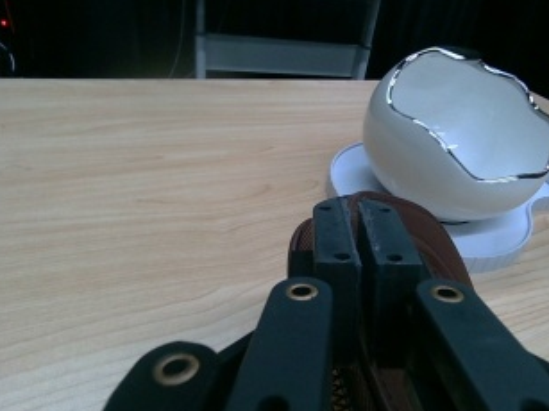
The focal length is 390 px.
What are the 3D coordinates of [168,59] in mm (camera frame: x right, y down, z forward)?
(-431, -602, 1657)

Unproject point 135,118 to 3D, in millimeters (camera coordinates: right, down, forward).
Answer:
(-131, -82, 383)

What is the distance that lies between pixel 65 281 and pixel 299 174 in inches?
7.45

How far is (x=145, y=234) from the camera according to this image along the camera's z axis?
259 mm

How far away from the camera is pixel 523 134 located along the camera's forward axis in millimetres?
281

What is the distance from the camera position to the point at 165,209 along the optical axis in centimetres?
28.0

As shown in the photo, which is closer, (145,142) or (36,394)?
(36,394)

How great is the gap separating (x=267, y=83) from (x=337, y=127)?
0.442 ft

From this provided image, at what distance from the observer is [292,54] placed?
5.764ft

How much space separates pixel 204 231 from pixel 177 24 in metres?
1.59

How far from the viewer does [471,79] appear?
0.29 meters

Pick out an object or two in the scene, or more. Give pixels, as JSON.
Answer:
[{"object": "bowl", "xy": [460, 143]}]

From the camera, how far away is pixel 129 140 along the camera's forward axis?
0.35m

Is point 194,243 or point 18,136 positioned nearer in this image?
point 194,243

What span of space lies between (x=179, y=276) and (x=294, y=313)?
179 millimetres

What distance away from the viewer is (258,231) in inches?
10.67

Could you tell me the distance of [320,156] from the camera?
36.5 centimetres

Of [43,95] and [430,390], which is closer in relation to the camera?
[430,390]
